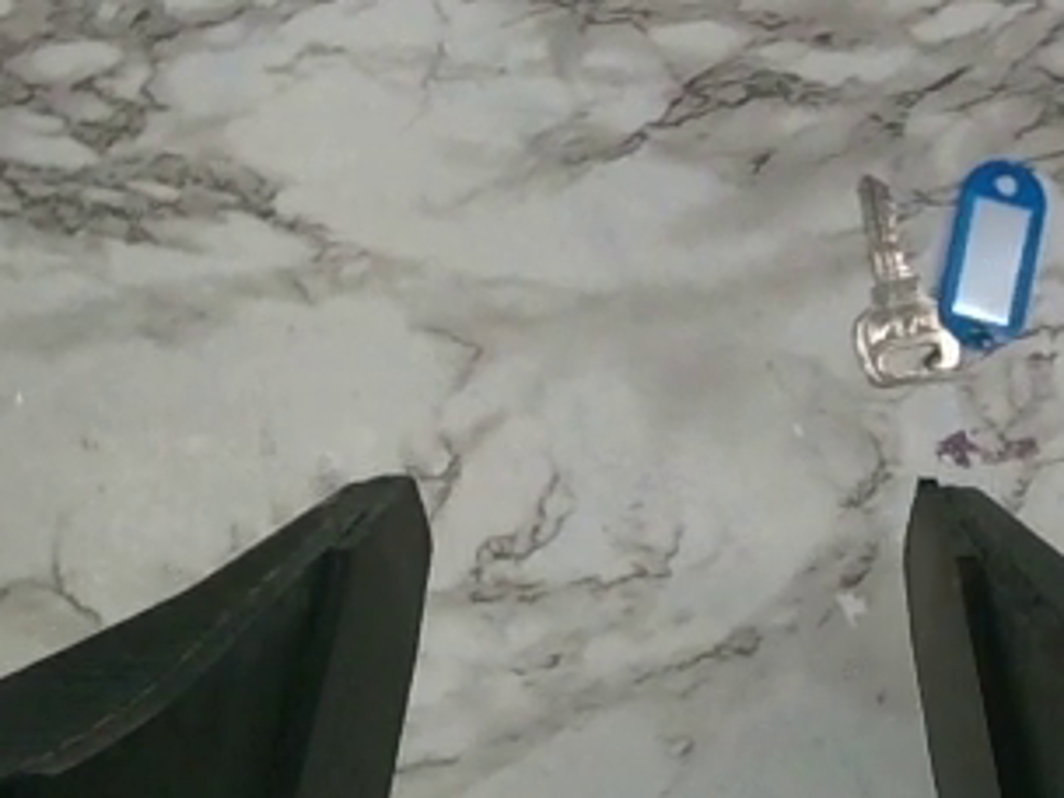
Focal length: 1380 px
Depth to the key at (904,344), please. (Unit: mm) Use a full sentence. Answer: As far as I can tell, the key at (904,344) is 338 mm from the camera.
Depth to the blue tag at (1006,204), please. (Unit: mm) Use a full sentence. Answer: As far as I can tell, the blue tag at (1006,204) is 343 mm from the camera.
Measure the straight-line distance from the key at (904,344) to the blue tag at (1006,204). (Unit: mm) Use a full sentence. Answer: Taking depth into account, the key at (904,344) and the blue tag at (1006,204) are 44 mm apart.
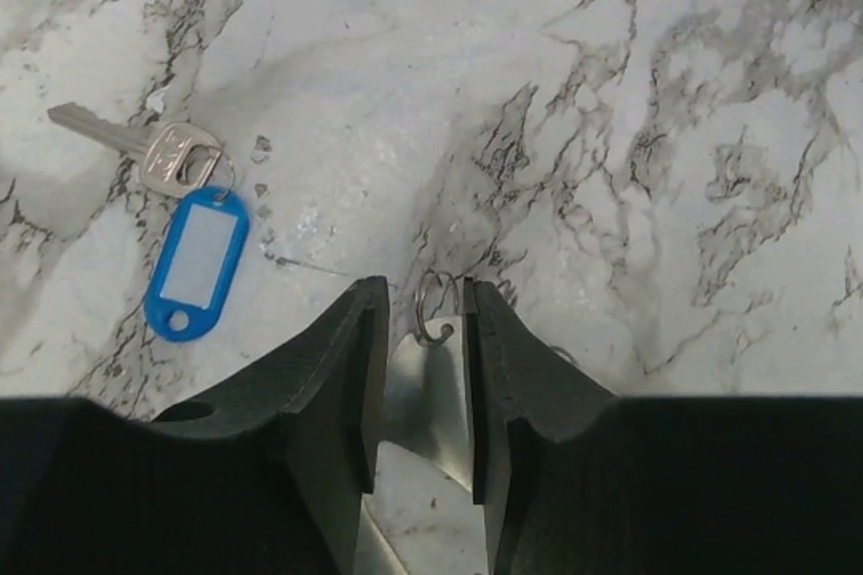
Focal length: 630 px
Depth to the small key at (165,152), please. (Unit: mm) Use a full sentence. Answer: As far as I can tell, the small key at (165,152) is 199 mm from the camera.
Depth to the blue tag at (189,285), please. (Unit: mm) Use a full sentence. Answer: As far as I can tell, the blue tag at (189,285) is 192 mm from the camera.
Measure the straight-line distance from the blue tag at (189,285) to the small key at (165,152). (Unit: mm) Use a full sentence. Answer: Taking depth into account, the blue tag at (189,285) and the small key at (165,152) are 43 mm apart.
